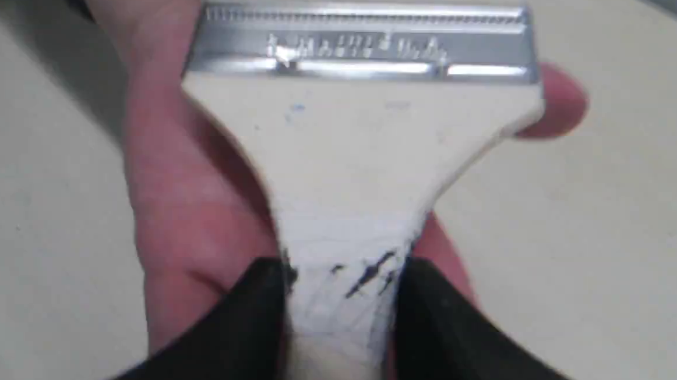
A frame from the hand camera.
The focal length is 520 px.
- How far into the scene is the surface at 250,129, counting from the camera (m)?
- 0.106 m
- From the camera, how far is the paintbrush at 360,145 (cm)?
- 10.5 cm
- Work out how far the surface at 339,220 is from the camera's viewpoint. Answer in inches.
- 4.0 in
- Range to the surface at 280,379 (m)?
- 0.106 m
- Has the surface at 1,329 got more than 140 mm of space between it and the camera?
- yes
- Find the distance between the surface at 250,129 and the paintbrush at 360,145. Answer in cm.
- 2.3 cm
